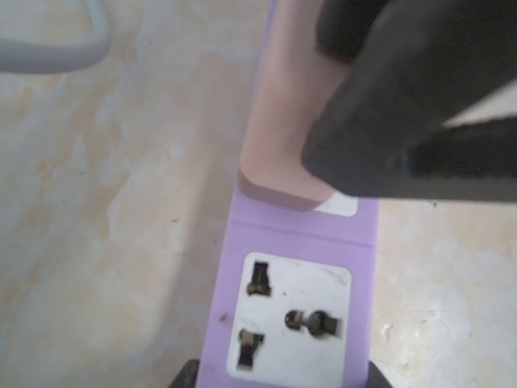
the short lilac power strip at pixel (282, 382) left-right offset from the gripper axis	0.004 meters right
